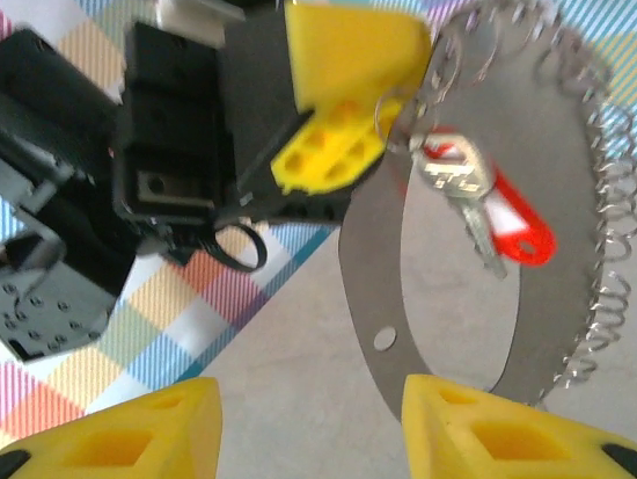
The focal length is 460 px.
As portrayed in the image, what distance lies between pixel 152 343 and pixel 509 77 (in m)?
0.77

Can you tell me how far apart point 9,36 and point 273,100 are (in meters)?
0.14

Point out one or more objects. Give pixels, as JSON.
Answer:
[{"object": "hoop", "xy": [368, 284]}, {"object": "red tag", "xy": [529, 234]}]

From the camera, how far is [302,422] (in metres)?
0.56

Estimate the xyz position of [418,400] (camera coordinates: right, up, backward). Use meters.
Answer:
(0.017, -0.028, -0.080)

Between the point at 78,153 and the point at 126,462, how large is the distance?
16.5cm

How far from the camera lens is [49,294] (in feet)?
0.73

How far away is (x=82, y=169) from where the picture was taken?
204 millimetres

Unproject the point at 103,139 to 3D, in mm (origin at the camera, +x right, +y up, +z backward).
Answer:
(-99, 46, -205)

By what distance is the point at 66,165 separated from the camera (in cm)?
20.1

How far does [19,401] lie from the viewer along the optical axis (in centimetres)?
68.3

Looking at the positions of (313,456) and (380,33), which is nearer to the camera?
(380,33)

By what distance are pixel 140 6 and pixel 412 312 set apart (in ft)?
1.98

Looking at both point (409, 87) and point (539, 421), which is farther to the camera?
point (409, 87)

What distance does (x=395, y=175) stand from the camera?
0.427ft

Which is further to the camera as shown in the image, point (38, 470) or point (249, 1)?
point (249, 1)

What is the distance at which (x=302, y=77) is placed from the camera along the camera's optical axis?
0.12m

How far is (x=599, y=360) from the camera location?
0.42 m
